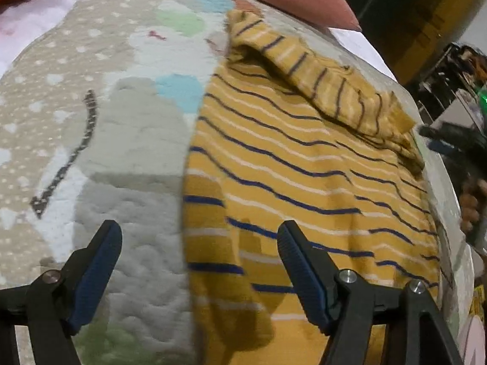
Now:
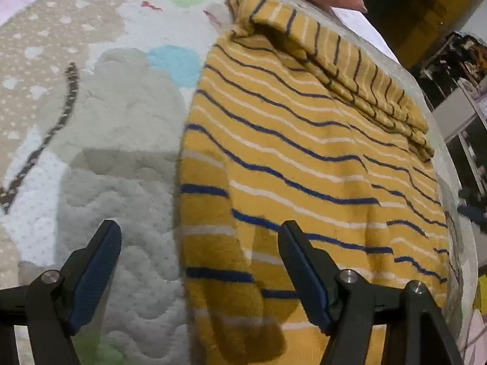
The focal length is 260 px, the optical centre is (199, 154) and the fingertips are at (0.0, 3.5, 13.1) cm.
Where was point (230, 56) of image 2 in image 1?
[228, 83]
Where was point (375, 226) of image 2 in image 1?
[357, 233]
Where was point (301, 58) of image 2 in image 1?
[294, 84]
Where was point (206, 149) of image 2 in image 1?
[206, 167]
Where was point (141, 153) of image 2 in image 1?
[152, 171]
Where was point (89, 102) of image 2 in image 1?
[106, 126]
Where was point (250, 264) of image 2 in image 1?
[242, 262]
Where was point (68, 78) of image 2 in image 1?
[87, 104]
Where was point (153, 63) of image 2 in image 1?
[160, 91]
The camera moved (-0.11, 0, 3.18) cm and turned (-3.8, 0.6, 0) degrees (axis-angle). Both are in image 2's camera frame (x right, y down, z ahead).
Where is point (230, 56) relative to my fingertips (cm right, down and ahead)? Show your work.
Same point in image 1: (228, 83)
Lens distortion: small
Corrected for the turn = (228, 83) rotated by (3.8, -0.6, 0) degrees = (226, 64)
Disparity in y = 64 − 56 = 8 px, too small to triangulate
Depth ≈ 24.4 cm
Right of the camera ≈ 3.0 cm
Down from the camera ≈ -9.8 cm
From the fingertips = (right, down, depth) − fingertips = (3.0, -9.8, 24.4) − (0.0, 3.5, 13.1) = (3.0, -13.3, 11.3) cm
Between the fingers? no
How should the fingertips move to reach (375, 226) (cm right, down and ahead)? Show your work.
Same point in image 1: (357, 233)
Lens distortion: too large to triangulate
Depth ≈ 16.6 cm
Right of the camera ≈ 14.0 cm
Down from the camera ≈ 5.7 cm
From the fingertips = (right, down, depth) − fingertips = (14.0, 5.7, 16.6) − (0.0, 3.5, 13.1) = (14.0, 2.2, 3.5) cm
Between the fingers? no
